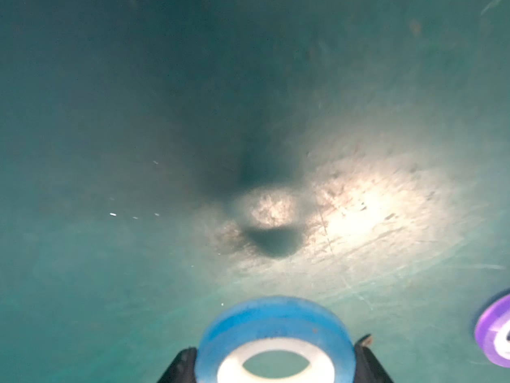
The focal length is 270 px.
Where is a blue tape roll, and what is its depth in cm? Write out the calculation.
Position in the image: (282, 320)
Edge pixels: (197, 357), (355, 357)
Size in pixels = 355 - 197 = 158 px
Real size ≈ 5.0 cm
Depth = focal length · real size / size in pixels = 270 · 5.0 / 158 = 8.5 cm
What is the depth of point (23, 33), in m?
0.101
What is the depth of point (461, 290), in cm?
15.9
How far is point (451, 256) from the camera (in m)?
0.149
